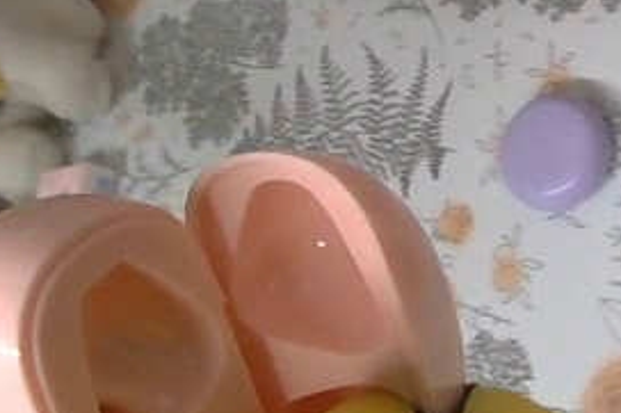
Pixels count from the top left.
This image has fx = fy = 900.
From the viewpoint of someone looking out from the camera, is the small round lilac case at (558,151) on their left or right?
1. left
2. right

2.

Which way, right or left, is the correct direction to pan the camera to centre the small round lilac case at (558,151)?
1. right
2. left

1.

